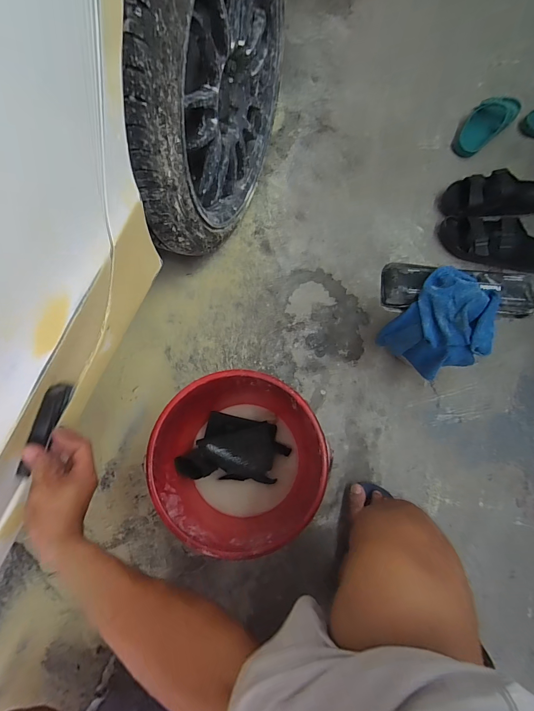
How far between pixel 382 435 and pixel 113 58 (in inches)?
29.73

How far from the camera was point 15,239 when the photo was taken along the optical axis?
318 mm

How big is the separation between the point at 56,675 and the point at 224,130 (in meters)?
1.111

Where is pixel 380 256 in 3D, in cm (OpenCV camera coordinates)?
(31.4, -27.3, 91.4)

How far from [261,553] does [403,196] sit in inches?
38.72

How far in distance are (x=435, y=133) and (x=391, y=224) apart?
0.419 m

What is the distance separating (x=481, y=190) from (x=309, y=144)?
51.6 centimetres

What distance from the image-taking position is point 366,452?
28.99 inches

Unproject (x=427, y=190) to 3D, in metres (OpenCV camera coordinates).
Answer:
(0.467, -0.481, 0.961)

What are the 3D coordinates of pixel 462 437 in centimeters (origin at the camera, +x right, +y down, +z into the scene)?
(44.3, 18.6, 75.0)

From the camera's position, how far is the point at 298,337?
81.8 centimetres

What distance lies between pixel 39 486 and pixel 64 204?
12.58 inches

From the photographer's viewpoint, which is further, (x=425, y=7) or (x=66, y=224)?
(x=425, y=7)

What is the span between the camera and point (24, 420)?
37.5 cm

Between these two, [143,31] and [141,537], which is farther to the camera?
[141,537]

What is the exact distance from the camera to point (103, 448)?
0.736 metres

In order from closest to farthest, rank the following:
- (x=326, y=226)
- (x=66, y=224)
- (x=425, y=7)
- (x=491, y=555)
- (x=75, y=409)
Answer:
(x=66, y=224) < (x=75, y=409) < (x=491, y=555) < (x=326, y=226) < (x=425, y=7)

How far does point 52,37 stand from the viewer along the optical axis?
280mm

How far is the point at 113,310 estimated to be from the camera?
0.483 meters

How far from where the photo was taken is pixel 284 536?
0.468 m

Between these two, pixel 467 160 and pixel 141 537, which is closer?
pixel 141 537

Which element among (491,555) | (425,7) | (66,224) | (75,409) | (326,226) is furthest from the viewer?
(425,7)

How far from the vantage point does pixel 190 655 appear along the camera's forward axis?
332 mm
